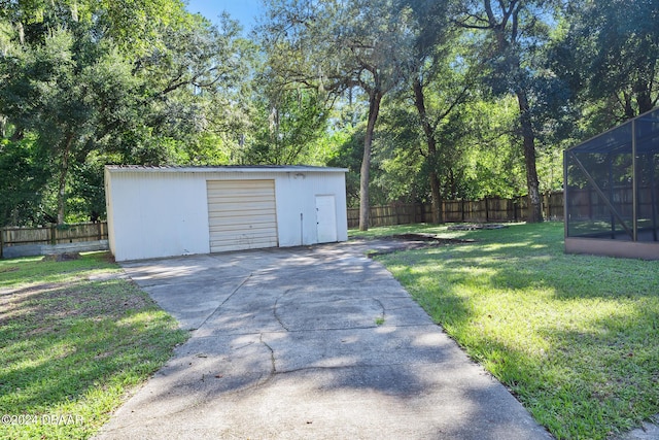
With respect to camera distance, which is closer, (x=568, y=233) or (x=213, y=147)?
(x=568, y=233)

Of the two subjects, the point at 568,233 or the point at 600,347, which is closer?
the point at 600,347

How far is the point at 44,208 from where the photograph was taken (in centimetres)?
1898

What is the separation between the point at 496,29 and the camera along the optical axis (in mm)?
16469

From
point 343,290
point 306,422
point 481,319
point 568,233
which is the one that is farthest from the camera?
point 568,233

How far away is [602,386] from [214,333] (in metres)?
3.48

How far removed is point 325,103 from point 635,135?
46.4 feet

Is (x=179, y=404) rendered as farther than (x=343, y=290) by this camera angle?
No

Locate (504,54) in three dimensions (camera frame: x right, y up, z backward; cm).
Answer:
(634, 603, -1475)

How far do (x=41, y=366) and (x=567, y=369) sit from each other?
4307 millimetres

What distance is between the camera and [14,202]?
1587 centimetres

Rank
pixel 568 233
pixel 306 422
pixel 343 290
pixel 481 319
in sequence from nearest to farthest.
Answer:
pixel 306 422
pixel 481 319
pixel 343 290
pixel 568 233

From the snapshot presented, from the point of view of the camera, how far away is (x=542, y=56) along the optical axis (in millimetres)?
14477

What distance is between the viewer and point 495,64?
14.6 meters

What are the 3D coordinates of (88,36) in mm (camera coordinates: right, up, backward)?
(-8727, 6624, -14664)

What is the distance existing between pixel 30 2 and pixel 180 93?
12.4 m

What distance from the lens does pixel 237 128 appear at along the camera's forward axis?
20891 millimetres

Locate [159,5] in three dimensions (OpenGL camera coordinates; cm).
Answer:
(-347, 436, -826)

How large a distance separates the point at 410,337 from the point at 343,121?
2296 centimetres

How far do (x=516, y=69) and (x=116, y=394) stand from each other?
15.5 meters

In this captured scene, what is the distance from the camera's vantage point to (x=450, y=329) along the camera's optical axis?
409 centimetres

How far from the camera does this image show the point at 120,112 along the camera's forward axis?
15.5 meters

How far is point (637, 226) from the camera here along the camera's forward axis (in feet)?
25.7
